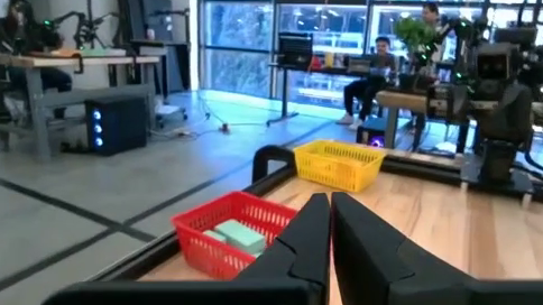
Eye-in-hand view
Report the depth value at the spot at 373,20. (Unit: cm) 419.6 centimeters.
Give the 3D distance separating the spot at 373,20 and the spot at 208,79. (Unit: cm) 255.6 centimeters.
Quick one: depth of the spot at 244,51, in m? 5.147 meters.
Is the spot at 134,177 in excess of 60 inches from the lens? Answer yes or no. Yes.
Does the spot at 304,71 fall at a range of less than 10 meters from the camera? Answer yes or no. Yes.
